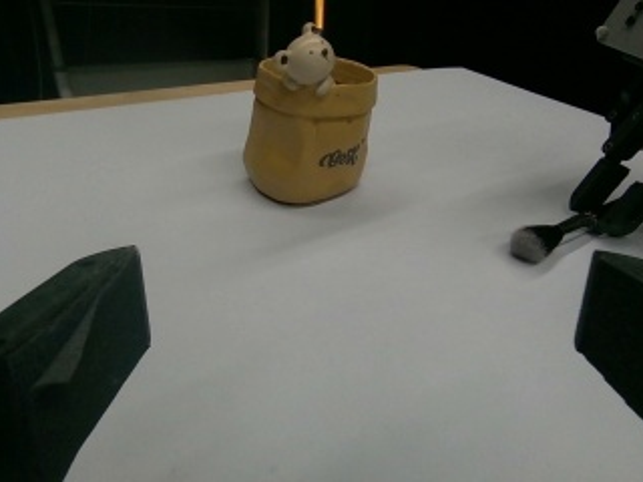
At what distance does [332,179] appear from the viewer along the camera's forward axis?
0.28m

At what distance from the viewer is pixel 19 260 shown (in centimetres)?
21.6

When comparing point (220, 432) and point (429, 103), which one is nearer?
point (220, 432)

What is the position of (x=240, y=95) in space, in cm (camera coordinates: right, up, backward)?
(-8.7, 15.5, -46.4)

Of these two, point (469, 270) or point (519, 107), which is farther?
point (519, 107)

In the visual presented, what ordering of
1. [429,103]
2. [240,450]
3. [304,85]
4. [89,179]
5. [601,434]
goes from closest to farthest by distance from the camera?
[240,450], [601,434], [304,85], [89,179], [429,103]

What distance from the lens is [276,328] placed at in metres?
0.20

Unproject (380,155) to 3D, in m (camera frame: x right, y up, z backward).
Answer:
(0.050, 0.072, -0.367)

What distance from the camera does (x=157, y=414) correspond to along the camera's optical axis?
0.514 ft

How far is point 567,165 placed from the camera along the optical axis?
390 millimetres

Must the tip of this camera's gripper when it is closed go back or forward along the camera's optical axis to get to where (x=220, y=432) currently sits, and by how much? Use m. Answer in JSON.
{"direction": "forward", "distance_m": 0.040}

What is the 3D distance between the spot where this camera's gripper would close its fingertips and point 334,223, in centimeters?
16.0

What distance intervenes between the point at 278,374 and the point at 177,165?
19.7 centimetres

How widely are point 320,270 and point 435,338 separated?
69 mm

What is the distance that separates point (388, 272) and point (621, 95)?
0.700ft

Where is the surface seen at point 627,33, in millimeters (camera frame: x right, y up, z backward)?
(174, 118, -247)

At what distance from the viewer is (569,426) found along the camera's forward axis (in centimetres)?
17.2

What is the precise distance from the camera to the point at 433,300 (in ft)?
0.73

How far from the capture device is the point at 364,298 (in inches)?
8.67

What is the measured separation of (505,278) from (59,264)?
0.778 ft

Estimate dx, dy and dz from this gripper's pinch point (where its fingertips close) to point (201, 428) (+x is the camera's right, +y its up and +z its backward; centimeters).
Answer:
(-5.1, -5.9, -4.1)

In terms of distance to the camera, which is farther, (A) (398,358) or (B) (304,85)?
(B) (304,85)

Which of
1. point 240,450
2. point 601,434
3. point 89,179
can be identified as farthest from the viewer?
point 89,179

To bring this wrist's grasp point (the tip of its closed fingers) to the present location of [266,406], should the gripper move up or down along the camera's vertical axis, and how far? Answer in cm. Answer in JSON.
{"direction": "down", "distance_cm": 5.5}

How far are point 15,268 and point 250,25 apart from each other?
173.2cm

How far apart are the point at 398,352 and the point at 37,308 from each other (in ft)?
0.51

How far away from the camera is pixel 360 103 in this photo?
0.869ft
